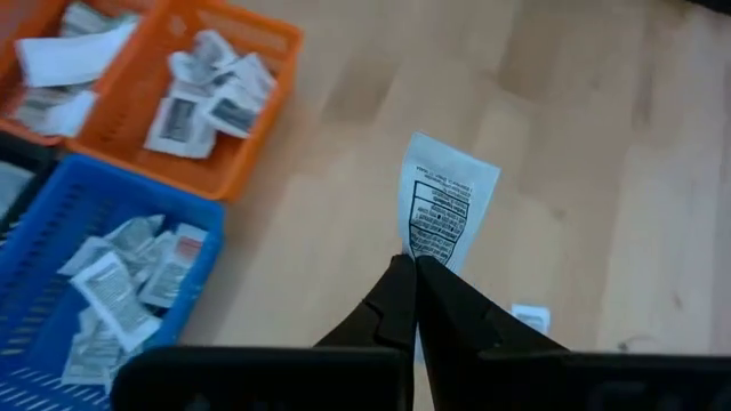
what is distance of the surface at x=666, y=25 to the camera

41.1 centimeters.

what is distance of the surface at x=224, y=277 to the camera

28.1 centimeters.

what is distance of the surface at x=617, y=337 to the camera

30.1 centimeters.

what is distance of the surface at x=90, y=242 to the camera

26.5 centimeters.

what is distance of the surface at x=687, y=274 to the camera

32.5 centimeters.

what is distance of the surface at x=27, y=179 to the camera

28.0 centimeters.

